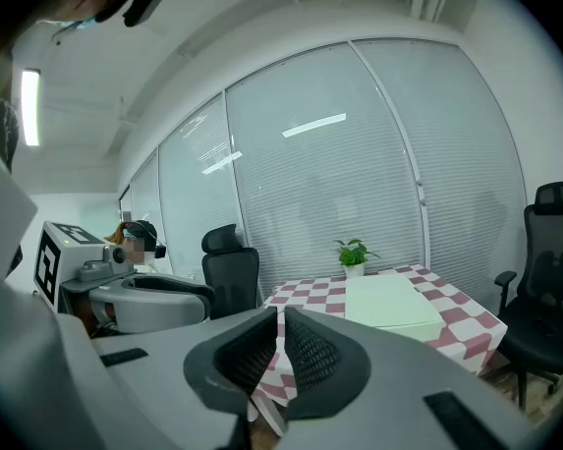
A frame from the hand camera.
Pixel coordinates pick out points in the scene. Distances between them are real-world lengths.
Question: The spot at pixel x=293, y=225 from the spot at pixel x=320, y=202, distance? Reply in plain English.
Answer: I get 215 mm.

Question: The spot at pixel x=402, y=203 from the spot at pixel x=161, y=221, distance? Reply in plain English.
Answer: I get 2158 mm.

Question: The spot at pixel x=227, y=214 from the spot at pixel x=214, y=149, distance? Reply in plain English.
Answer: I get 560 mm.

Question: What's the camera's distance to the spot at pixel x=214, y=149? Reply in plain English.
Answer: 1090 mm from the camera.

